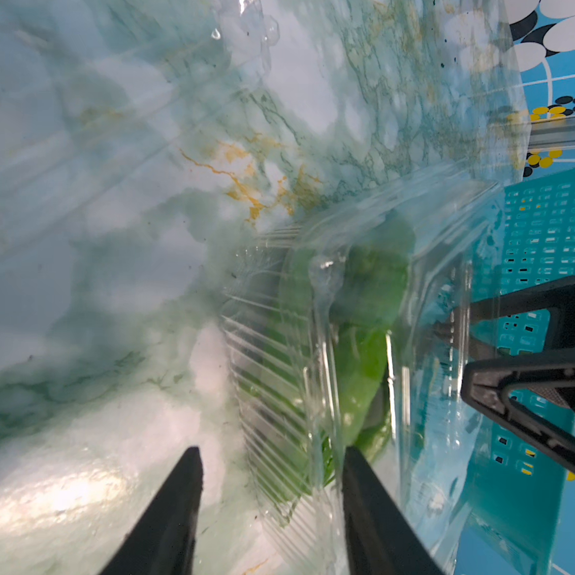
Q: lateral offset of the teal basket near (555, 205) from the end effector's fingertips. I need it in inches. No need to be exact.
right: 10 in
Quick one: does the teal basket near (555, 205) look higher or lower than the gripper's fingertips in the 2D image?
higher
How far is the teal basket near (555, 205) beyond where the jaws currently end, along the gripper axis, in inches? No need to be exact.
9 in
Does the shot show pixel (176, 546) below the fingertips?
yes
